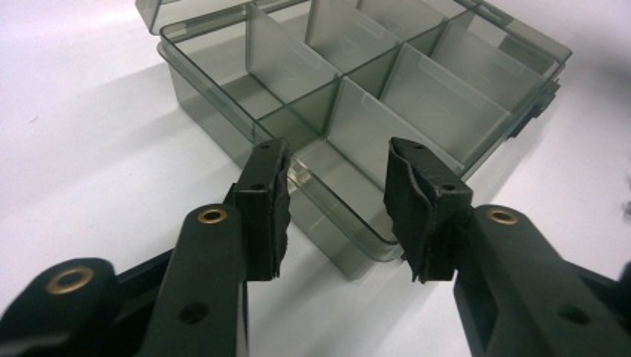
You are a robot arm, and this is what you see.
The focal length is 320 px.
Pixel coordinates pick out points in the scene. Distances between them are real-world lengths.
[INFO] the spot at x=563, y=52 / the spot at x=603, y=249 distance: 118 millimetres
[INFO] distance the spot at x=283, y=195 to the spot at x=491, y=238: 52 millimetres
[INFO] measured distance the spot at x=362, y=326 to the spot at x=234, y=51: 148 millimetres
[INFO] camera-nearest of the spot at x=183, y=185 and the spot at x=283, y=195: The spot at x=283, y=195
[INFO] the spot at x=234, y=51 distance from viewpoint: 173 millimetres
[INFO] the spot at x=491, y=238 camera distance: 64 millimetres
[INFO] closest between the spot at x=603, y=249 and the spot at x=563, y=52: The spot at x=603, y=249
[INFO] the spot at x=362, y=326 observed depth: 124 millimetres
